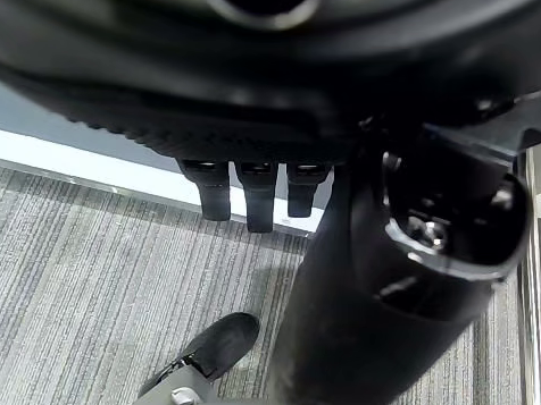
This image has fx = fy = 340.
Q: Quick one: depth of the spot at x=392, y=239? Answer in m. A rough figure will do.
A: 0.06 metres
Q: I'd like to know the distance between the spot at x=110, y=200 and the spot at x=348, y=145. Answer in m. A rough figure will do.
A: 0.58 metres
Q: Checking: how far is the spot at x=67, y=15 from the spot at x=392, y=239? Answer in m. A rough figure will do.
A: 0.07 metres
Q: camera to the spot at x=348, y=145 longer than camera to the spot at x=110, y=200? Answer yes or no.
A: no
Q: Check whether the distance from the camera to the spot at x=67, y=15 is below 0.1 metres. Answer yes or no.
A: yes
Q: Need depth of the spot at x=386, y=154 from the camera. Answer in m. A rough figure will do.
A: 0.06 metres
Q: I'm trying to figure out how much farther back the spot at x=75, y=162 is than the spot at x=347, y=281. Any idea? Answer in m. A rough figure will do.
A: 0.37 metres
